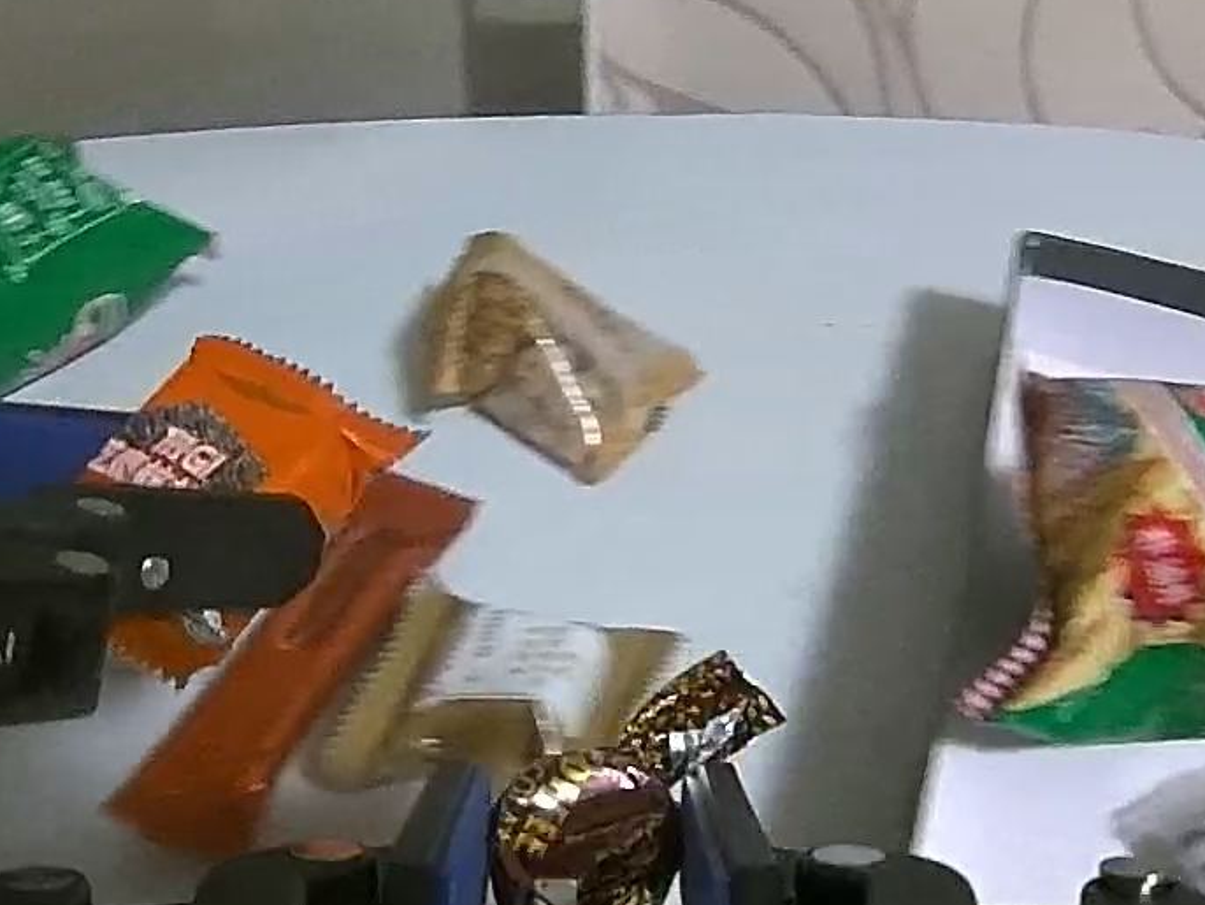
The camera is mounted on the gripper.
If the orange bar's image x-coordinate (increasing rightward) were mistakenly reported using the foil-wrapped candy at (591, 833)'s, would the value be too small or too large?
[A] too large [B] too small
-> [A]
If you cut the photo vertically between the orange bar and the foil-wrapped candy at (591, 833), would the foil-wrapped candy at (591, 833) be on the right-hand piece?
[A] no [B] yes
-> [B]
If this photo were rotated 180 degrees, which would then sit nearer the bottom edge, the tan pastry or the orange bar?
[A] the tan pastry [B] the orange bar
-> [A]
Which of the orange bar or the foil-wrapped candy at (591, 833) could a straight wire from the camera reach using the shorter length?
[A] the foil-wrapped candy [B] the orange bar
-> [A]
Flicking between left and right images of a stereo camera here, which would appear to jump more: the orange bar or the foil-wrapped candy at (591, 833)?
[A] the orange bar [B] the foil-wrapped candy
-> [B]
